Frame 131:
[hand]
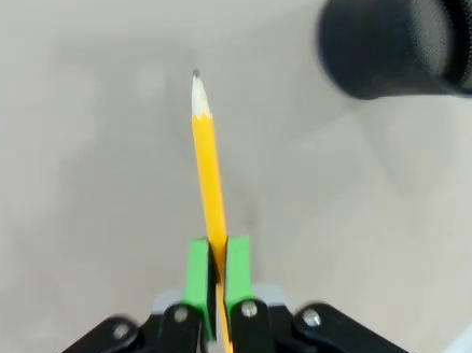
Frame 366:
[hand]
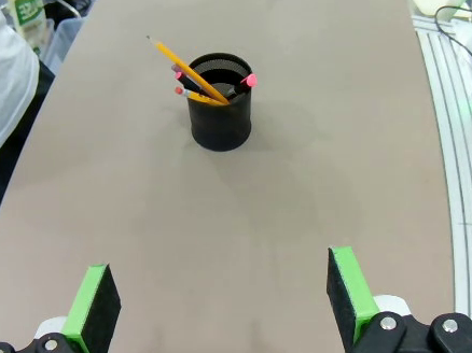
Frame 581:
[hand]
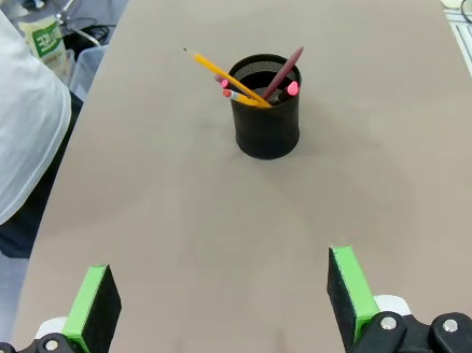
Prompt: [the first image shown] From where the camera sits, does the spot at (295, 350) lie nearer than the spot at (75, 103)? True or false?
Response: True

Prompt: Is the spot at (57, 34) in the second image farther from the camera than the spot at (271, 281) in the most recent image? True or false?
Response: True

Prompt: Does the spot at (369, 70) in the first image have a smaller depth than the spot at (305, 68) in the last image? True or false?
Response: True

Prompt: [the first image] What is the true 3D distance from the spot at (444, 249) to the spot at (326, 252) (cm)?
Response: 12.8 centimeters

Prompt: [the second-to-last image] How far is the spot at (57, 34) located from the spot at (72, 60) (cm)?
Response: 147.8 centimeters

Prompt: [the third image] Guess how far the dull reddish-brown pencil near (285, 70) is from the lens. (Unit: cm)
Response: 40.3 centimeters

